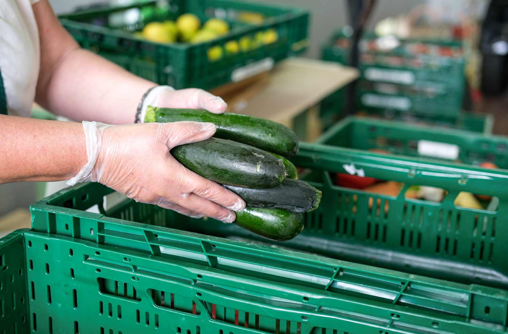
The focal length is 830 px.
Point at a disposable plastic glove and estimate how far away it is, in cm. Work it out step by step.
Position in the image: (154, 167)
Edge pixels: (86, 136), (244, 205)
Size in the image = √((244 − 86)² + (205 − 136)²) = 172 px
Actual size ≈ 19.7 cm
Depth = focal length × actual size / size in the image = 830 × 19.7 / 172 = 95.1 cm
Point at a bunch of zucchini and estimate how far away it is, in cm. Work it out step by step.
Position in the image: (248, 168)
Edge pixels: (149, 106), (301, 214)
Size in the image = √((301 − 149)² + (214 − 106)²) = 186 px
Actual size ≈ 22.3 cm
Depth = focal length × actual size / size in the image = 830 × 22.3 / 186 = 99.5 cm
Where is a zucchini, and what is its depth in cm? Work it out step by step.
Position in the image: (235, 128)
Edge pixels: (146, 108), (297, 142)
Size in the image = √((297 − 146)² + (142 − 108)²) = 155 px
Actual size ≈ 19.1 cm
Depth = focal length × actual size / size in the image = 830 × 19.1 / 155 = 102.3 cm
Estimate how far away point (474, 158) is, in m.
1.388
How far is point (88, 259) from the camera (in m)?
0.939
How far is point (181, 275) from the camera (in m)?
0.906
